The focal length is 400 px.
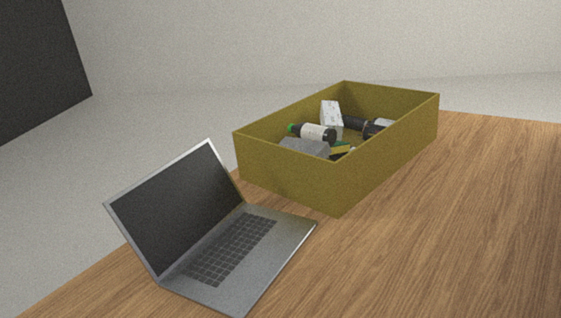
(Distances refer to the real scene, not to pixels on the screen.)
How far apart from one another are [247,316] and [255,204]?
411 mm

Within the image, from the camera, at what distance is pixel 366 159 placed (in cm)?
109.6

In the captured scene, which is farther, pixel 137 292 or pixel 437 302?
pixel 137 292

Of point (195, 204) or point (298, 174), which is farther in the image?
point (298, 174)

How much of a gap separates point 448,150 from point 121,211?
104.3 cm

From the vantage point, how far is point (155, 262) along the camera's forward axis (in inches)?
35.86

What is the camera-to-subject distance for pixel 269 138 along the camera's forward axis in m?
1.37

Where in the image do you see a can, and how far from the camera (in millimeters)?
[354,122], 1529 millimeters

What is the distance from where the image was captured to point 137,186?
930 mm

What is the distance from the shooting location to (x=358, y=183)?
43.18 inches

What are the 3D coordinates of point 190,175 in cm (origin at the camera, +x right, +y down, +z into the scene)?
(-23.7, 4.5, 104.7)

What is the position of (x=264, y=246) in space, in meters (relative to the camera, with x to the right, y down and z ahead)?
(-0.040, 0.215, 0.978)

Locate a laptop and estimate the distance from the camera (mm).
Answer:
[206, 233], 1035 mm

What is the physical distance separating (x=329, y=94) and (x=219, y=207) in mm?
707

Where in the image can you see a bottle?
(313, 132)

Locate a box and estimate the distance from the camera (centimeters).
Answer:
(331,116), 136.0 centimeters

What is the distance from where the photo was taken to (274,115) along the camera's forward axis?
4.450ft

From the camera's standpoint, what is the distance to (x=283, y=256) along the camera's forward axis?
0.94m

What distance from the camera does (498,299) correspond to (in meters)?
0.78

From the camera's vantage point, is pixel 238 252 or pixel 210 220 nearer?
pixel 238 252

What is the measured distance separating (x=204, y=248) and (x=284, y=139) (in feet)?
1.44
